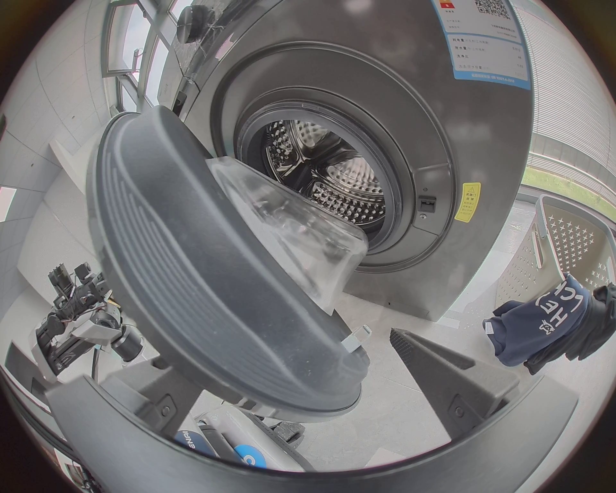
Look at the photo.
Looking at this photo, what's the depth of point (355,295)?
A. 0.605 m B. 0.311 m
A. 0.605 m

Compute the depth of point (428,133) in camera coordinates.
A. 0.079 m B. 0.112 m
B. 0.112 m

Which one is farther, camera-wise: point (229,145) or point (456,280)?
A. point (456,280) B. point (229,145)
B. point (229,145)

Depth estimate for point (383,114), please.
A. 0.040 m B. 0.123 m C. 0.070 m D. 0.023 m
B. 0.123 m

